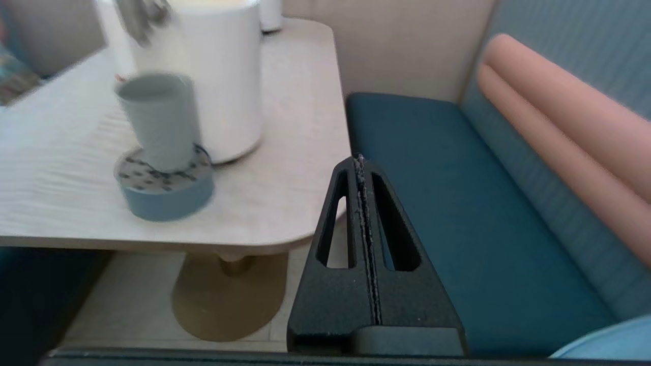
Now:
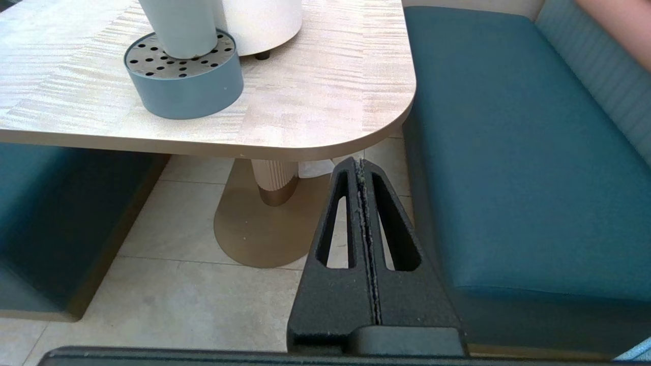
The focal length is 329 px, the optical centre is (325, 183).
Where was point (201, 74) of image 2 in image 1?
[184, 189]
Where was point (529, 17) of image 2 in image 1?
[455, 102]
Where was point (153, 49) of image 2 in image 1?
[141, 163]
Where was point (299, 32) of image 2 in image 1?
[260, 138]
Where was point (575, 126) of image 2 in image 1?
[492, 198]
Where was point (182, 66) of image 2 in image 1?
[167, 180]
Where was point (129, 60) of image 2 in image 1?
[119, 173]
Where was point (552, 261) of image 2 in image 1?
[479, 319]
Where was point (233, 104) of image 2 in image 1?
[207, 207]
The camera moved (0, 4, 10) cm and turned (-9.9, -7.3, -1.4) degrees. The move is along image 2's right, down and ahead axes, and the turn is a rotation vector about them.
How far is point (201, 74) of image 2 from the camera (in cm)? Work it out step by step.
Match in image 1: (184, 189)
Lens distortion: small
With the camera's turn undone = (184, 189) rotated by (9.9, 7.3, 1.4) degrees = (231, 130)
Shift in y = 130 - 74 = 56 px
Pixels from centre = 130 - 183 = -53 px
Depth = (focal length * move down - pixels from centre * move ahead) / shift = (329 * 4 - (-53) * 10) / 56 = (1316 - (-530)) / 56 = 1846 / 56 = 33.0 cm
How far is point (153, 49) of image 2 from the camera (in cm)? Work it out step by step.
Match in image 1: (141, 163)
Lens distortion: small
With the camera's turn undone = (141, 163) rotated by (9.9, 7.3, 1.4) degrees = (190, 104)
Shift in y = 104 - 49 = 55 px
Pixels from centre = 104 - 183 = -79 px
Depth = (focal length * move down - pixels from centre * move ahead) / shift = (329 * 4 - (-79) * 10) / 55 = (1316 - (-790)) / 55 = 2106 / 55 = 38.3 cm
